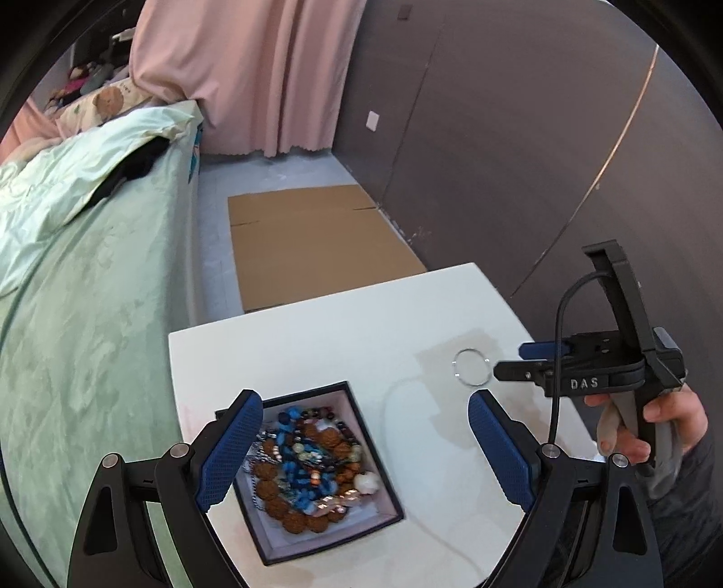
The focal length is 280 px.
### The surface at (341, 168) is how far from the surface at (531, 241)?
Looks like 121.0 cm.

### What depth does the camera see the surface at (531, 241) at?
Roughly 63.6 cm from the viewpoint.

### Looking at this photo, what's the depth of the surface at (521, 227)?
Its depth is about 65.0 cm.

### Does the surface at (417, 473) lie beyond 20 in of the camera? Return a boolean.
False

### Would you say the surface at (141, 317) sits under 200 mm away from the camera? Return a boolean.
False

